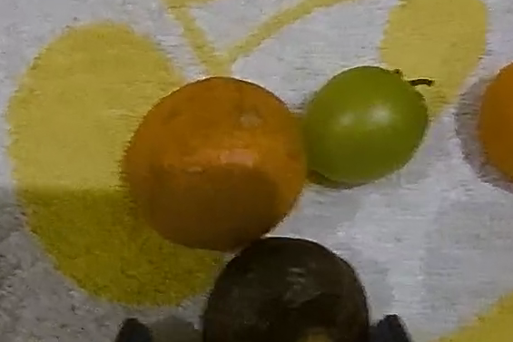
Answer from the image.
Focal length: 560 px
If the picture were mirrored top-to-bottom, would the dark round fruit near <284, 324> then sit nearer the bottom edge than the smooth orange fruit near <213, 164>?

No.

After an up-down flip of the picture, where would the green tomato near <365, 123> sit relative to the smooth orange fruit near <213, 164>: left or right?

Right.

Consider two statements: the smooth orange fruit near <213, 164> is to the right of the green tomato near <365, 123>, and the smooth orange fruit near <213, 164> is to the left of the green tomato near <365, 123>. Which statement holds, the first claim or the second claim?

The second claim.

